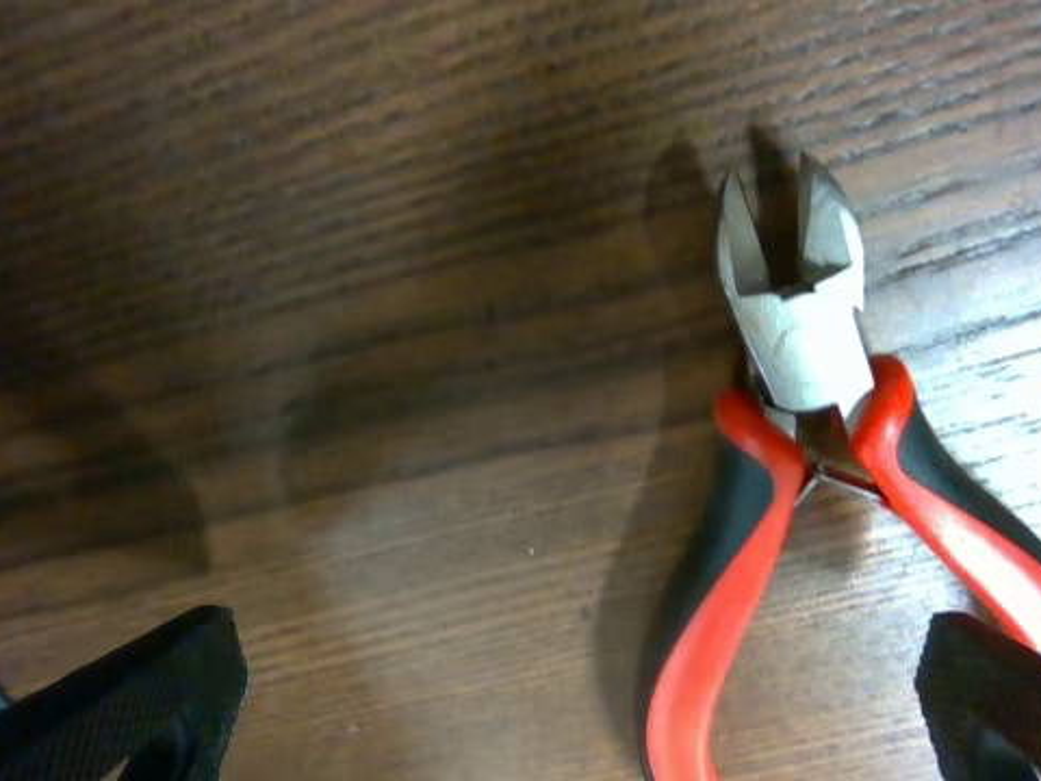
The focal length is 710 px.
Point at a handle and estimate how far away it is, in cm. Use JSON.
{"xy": [972, 532], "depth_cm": 9.3}
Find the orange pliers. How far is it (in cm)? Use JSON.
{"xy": [814, 369], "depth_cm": 8.4}
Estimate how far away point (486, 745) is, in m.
0.126
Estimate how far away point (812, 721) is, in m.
0.122
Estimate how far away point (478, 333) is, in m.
0.094
